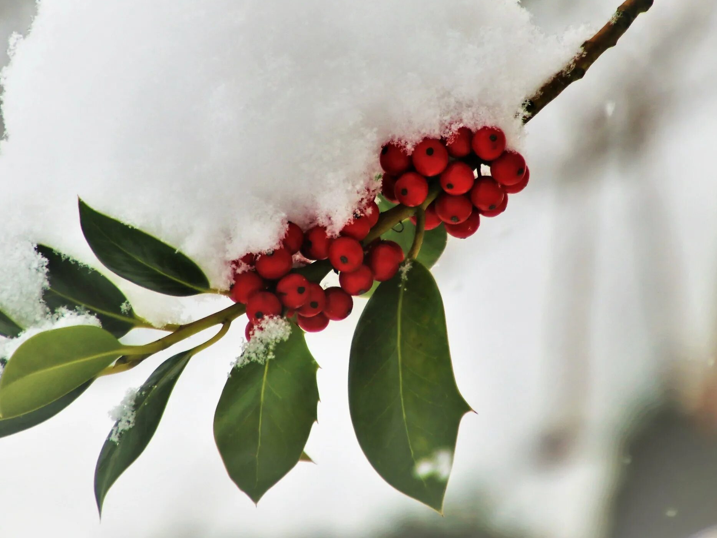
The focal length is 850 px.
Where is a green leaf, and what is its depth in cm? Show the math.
Location: (405, 386)
Opposite edges: (398, 275), (417, 499)
Apparent size = √((417 - 398)² + (499 - 275)²) = 225 px
True size ≈ 5.1 cm
Distance = focal length · true size / apparent size = 850 · 5.1 / 225 = 19.3 cm
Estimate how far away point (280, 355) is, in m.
0.200
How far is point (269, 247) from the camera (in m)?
0.182
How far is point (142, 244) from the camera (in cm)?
18.2
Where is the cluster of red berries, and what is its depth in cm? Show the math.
Location: (382, 254)
Opposite edges: (246, 312), (511, 151)
Apparent size = √((511 - 246)² + (312 - 151)²) = 310 px
True size ≈ 6.8 cm
Distance = focal length · true size / apparent size = 850 · 6.8 / 310 = 18.6 cm
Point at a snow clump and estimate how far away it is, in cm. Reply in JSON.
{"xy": [235, 75], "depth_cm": 18.7}
